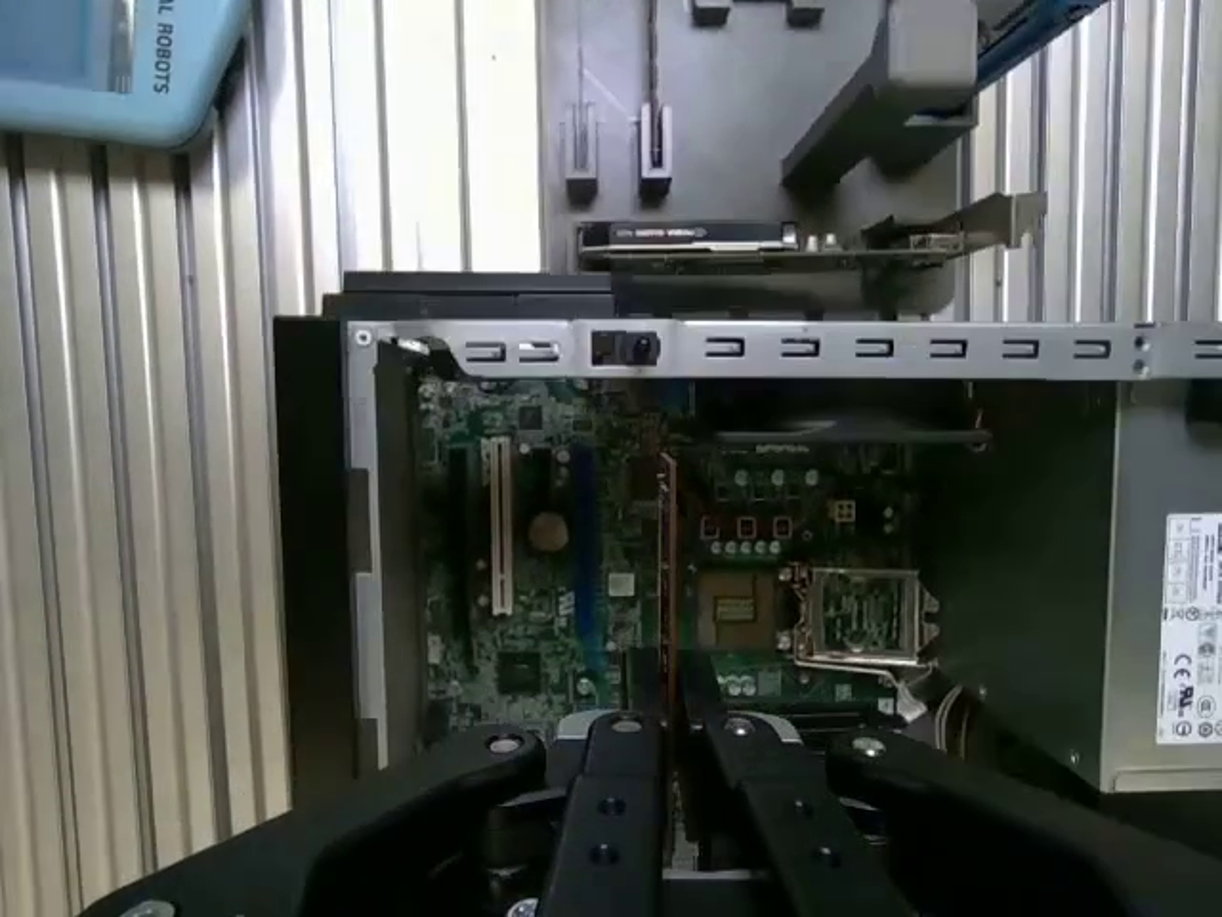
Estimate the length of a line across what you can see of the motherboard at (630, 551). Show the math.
Actual span ~ 24.6 cm
Endpoints: (426, 558), (909, 542)
Span in the image = sqrt((909 - 426)**2 + (558 - 542)**2) = 483 px
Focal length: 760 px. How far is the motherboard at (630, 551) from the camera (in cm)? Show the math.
Distance = focal length * actual span / span in the image = 760 * 24.6 / 483 = 38.7 cm
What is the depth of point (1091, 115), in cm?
38.6
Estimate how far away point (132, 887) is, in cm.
7.4
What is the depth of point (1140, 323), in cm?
22.3
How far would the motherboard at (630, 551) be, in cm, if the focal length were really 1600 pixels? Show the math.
Distance = focal length * actual span / span in the image = 1600 * 24.6 / 483 = 81.5 cm
